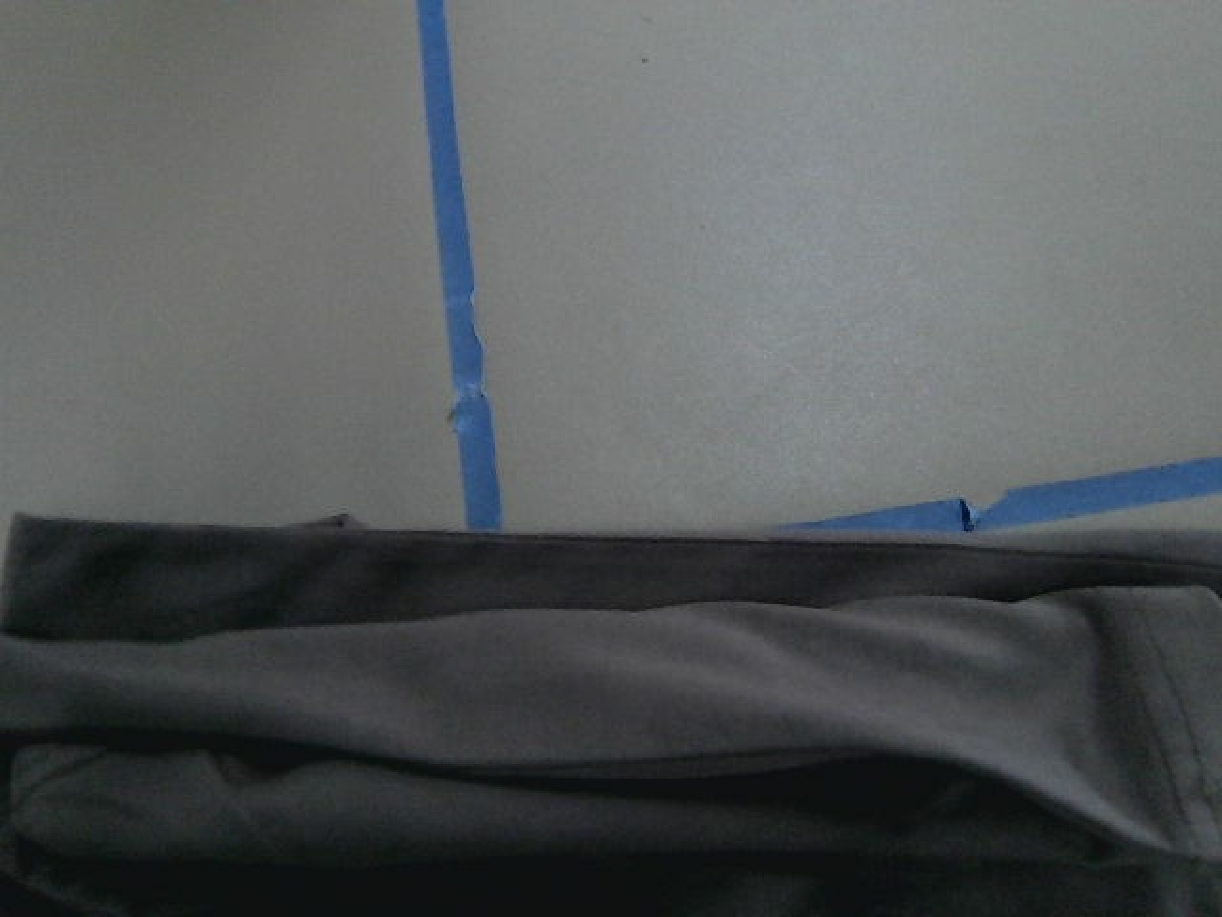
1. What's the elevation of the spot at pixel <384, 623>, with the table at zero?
27 mm
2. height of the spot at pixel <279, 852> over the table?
34 mm
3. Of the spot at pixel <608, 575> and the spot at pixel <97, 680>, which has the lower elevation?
the spot at pixel <608, 575>
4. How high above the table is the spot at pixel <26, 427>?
0 mm
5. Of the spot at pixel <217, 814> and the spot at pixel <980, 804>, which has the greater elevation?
the spot at pixel <217, 814>
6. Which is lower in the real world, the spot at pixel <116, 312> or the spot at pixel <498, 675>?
the spot at pixel <116, 312>
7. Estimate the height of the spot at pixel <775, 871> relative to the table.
17 mm
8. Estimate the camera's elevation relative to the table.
233 mm
